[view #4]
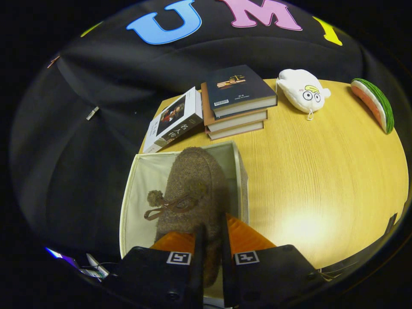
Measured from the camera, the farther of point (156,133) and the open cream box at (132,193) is point (156,133).
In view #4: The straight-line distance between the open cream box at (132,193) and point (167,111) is 0.370 meters.
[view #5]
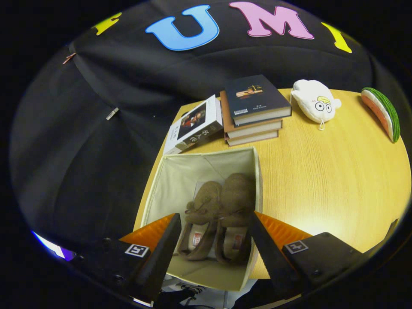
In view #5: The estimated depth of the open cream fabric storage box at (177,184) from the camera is 0.314 meters.
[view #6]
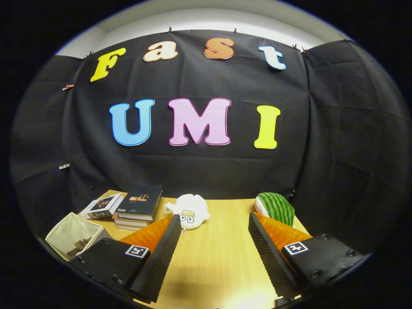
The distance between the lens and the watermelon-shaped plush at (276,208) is 0.445 meters.
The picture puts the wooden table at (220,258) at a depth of 0.347 meters.
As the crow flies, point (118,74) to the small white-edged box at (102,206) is 0.944 meters.
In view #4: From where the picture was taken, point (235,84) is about 0.357 meters away.
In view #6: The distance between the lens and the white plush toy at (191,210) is 0.527 meters.
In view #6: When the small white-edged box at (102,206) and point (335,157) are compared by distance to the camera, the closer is the small white-edged box at (102,206).
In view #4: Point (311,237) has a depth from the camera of 0.185 meters.
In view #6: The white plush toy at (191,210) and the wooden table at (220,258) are 0.248 meters apart.
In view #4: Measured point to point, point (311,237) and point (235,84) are 0.498 meters apart.
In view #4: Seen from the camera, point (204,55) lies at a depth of 0.496 meters.
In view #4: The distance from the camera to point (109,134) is 0.750 meters.
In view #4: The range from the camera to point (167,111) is 0.487 meters.
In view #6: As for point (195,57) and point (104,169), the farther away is point (104,169).
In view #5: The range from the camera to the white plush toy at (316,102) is 0.305 meters.
